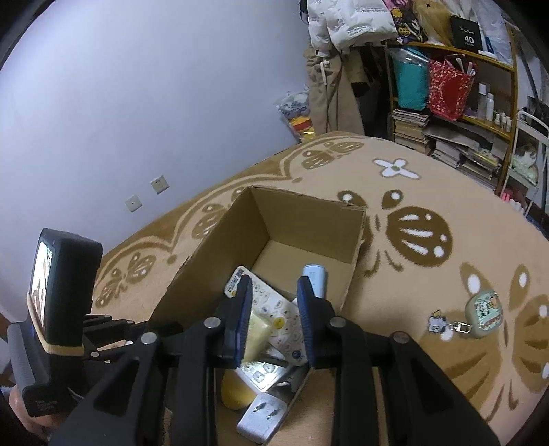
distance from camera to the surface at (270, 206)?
0.263 metres
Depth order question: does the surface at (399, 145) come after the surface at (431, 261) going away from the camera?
yes
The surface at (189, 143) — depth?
1.067 metres
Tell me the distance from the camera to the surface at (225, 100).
1.023 metres
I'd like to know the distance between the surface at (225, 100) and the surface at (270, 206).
1.065 metres
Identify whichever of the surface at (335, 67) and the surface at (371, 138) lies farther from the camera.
the surface at (335, 67)
